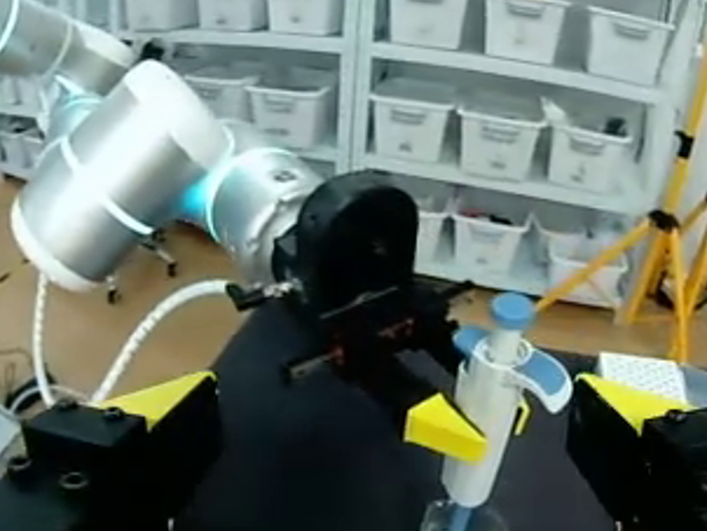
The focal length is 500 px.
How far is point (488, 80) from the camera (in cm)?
200.1
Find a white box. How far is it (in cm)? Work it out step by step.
Position in the image: (427, 10)
Endpoints: (389, 10), (464, 17)
Apparent size = √((464 − 389)² + (17 − 10)²) = 75 px
True size ≈ 25.2 cm
Depth = focal length × true size ÷ apparent size = 500 × 25.2 ÷ 75 = 168.0 cm
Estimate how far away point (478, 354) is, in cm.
20.7
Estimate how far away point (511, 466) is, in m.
0.449
